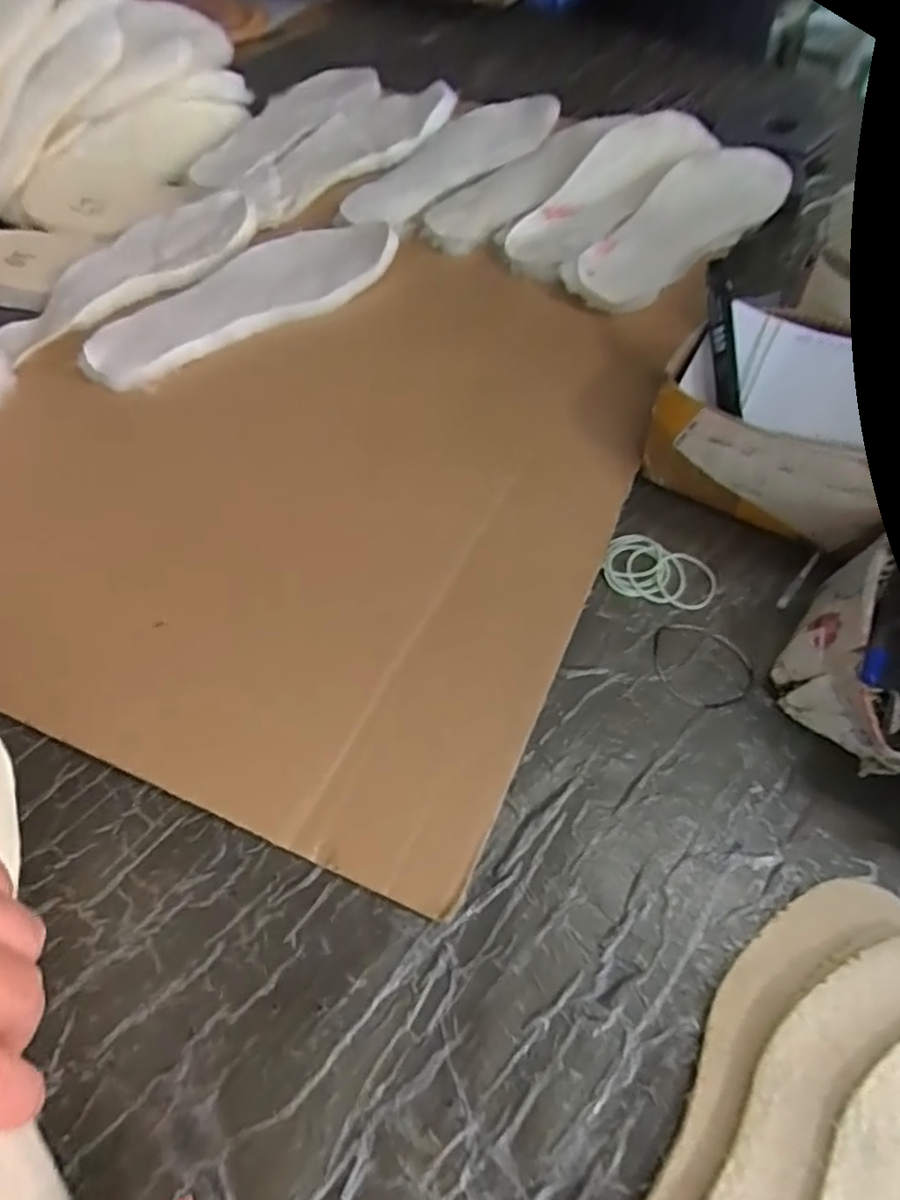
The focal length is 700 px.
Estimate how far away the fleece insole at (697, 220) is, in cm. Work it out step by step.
Edges: (585, 300), (780, 157)
Real size ≈ 21.9 cm
Size in pixels = √((780 − 585)² + (300 − 157)²) = 242 px
Depth = focal length × real size / size in pixels = 700 × 21.9 / 242 = 63.3 cm
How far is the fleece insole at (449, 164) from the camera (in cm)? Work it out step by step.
Edges: (349, 223), (554, 96)
Real size ≈ 24.7 cm
Size in pixels = √((554 − 349)² + (223 − 96)²) = 241 px
Depth = focal length × real size / size in pixels = 700 × 24.7 / 241 = 71.7 cm
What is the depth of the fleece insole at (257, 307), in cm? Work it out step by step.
Edges: (81, 366), (397, 236)
Real size ≈ 29.8 cm
Size in pixels = √((397 − 81)² + (366 − 236)²) = 342 px
Depth = focal length × real size / size in pixels = 700 × 29.8 / 342 = 61.0 cm
